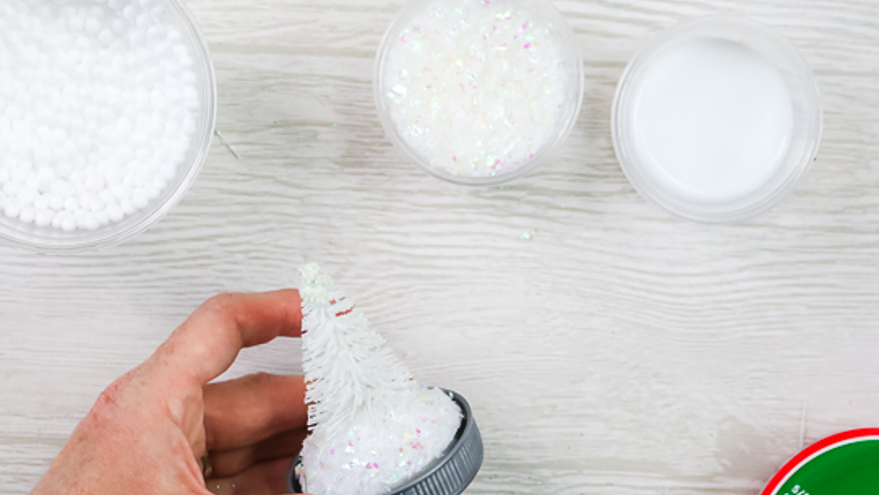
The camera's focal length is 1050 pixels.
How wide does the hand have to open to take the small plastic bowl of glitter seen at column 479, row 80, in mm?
79 millimetres
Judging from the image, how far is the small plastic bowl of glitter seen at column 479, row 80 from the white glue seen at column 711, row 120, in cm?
9.3 centimetres
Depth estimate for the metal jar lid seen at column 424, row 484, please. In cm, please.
33.8 centimetres
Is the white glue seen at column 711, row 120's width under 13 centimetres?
Yes
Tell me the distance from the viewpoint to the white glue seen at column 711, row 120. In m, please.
0.409 metres
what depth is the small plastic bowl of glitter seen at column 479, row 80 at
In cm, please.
39.9 centimetres
